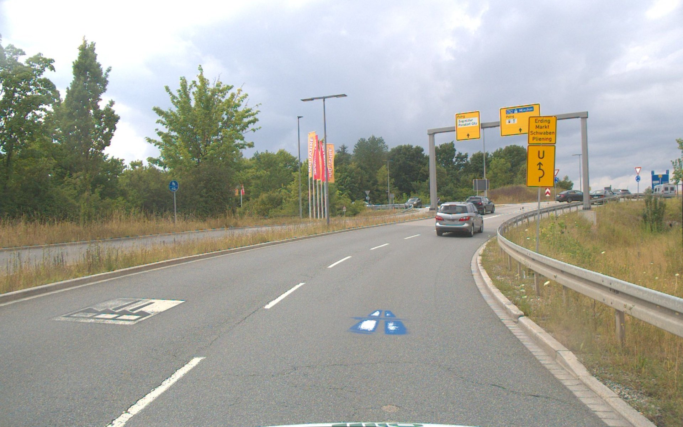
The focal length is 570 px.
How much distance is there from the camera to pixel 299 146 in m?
47.7

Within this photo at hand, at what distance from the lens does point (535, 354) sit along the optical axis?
6.27 metres

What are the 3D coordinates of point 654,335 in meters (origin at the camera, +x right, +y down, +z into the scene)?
(3.26, 1.27, 6.10)

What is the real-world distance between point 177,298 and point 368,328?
373 cm

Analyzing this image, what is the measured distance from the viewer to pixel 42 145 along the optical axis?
31.4 meters

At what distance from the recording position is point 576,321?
7.24 metres

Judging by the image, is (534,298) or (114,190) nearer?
(534,298)

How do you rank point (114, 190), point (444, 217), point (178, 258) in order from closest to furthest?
point (178, 258), point (444, 217), point (114, 190)

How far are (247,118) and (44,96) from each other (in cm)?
1508

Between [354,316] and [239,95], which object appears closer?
[354,316]

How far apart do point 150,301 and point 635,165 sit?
5716 centimetres

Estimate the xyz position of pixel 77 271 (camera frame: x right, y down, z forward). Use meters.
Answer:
(-5.48, 1.19, 11.67)

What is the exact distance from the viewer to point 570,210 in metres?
43.1

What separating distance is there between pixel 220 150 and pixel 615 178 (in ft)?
96.7

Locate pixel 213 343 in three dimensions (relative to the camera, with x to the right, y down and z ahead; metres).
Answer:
(-1.52, 1.45, 6.55)

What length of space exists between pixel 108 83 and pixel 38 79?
11.7 feet

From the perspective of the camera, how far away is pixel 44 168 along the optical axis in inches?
1124

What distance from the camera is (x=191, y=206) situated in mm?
36021

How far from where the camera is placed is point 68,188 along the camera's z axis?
2989cm

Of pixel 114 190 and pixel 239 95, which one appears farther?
pixel 239 95

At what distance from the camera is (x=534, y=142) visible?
41.9ft

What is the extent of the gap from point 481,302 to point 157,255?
372 inches

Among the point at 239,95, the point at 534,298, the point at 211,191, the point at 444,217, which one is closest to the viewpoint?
the point at 534,298
